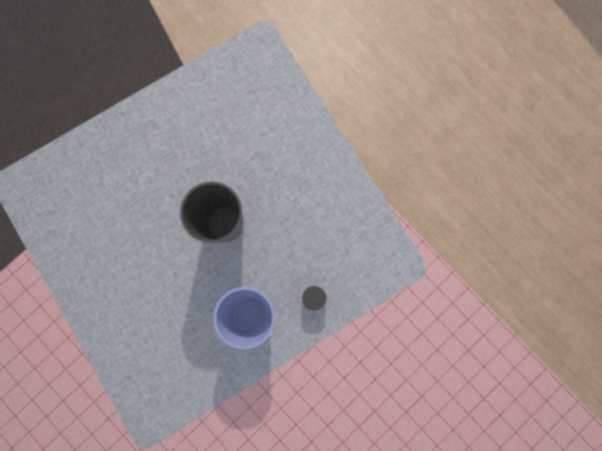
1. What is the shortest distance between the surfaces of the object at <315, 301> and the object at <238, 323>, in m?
0.04
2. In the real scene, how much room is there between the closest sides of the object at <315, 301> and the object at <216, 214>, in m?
0.11
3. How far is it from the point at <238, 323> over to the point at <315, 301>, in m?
0.11
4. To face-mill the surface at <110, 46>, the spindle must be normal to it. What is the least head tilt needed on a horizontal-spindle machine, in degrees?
0
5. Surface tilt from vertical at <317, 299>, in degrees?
90
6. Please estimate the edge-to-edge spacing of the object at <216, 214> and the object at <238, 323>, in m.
0.06
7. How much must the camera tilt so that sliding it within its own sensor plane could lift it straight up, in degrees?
83
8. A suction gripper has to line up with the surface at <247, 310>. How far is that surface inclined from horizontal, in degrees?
0
